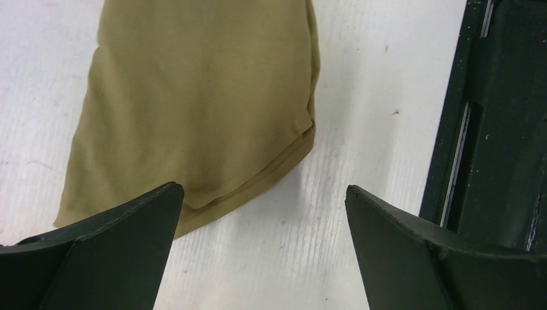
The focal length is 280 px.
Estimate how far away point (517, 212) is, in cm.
22.9
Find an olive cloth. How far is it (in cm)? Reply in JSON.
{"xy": [196, 119], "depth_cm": 20.4}
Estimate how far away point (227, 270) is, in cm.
21.4
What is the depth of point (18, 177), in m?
0.20
